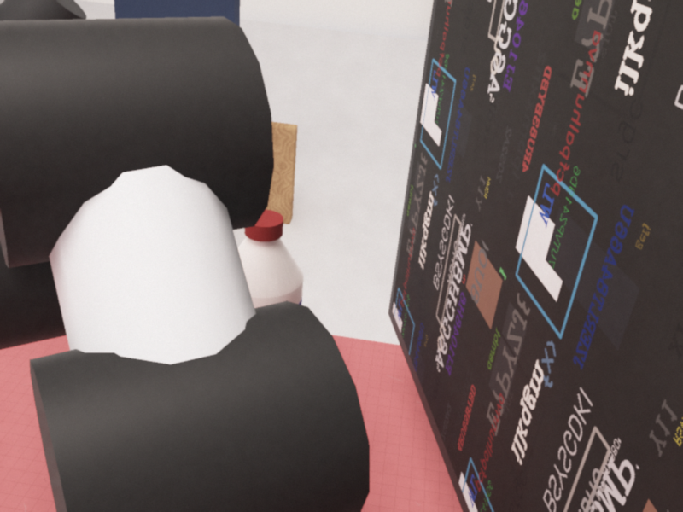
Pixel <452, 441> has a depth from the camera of forty-two centimetres.
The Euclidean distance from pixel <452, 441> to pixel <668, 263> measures twenty-three centimetres.
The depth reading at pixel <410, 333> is fifty-one centimetres.
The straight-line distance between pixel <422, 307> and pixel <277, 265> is twelve centimetres.
